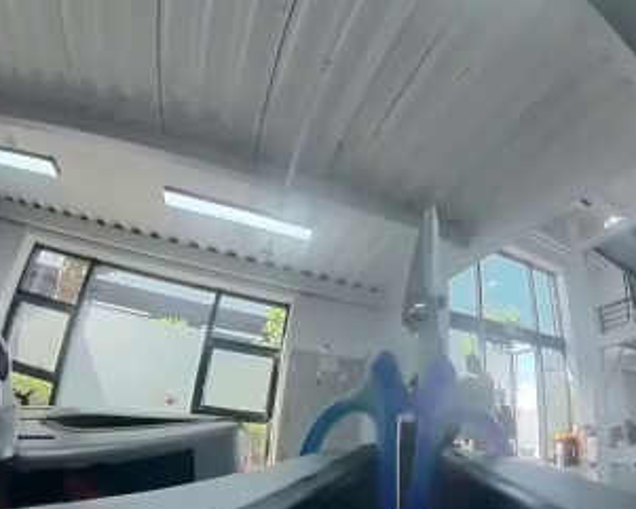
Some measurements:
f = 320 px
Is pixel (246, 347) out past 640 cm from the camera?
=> no
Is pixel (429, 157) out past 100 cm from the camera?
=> yes
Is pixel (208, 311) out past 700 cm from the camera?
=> no
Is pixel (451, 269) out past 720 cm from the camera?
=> no
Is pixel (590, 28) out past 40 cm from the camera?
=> yes
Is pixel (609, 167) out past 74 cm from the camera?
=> yes
